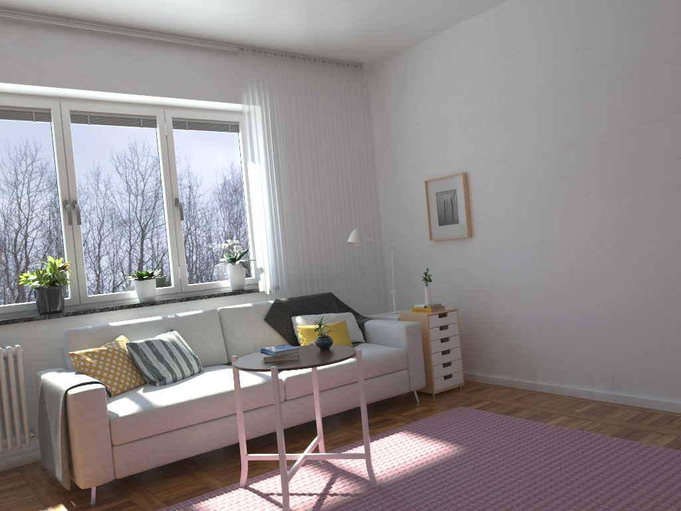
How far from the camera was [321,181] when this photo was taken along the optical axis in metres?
5.19

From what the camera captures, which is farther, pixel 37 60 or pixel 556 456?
pixel 37 60

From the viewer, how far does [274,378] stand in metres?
2.62

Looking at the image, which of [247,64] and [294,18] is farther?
[247,64]

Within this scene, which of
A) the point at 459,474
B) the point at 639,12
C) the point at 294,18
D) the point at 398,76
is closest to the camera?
the point at 459,474

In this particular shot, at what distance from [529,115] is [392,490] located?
285 centimetres

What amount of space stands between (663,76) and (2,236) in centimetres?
434

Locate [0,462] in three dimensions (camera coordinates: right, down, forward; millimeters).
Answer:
(-2125, 1226, 3684)

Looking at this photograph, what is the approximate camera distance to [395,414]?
13.5ft

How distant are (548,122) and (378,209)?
6.32ft

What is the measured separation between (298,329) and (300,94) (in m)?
2.08

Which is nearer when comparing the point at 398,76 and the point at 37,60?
the point at 37,60

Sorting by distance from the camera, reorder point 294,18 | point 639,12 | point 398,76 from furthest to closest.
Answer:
point 398,76 → point 294,18 → point 639,12

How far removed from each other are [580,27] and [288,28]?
6.88 ft

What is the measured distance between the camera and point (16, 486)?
3376 mm

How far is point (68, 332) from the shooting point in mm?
3687

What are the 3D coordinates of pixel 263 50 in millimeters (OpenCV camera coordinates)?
(-638, -1774, 4854)

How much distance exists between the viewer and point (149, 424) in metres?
3.13

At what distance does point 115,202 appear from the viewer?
4.43m

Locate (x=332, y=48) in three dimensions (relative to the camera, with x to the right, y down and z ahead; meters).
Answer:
(-0.07, -1.86, 5.03)

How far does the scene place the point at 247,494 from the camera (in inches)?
115

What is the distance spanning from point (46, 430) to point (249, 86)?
2926 millimetres

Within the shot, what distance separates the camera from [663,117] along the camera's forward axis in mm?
3560
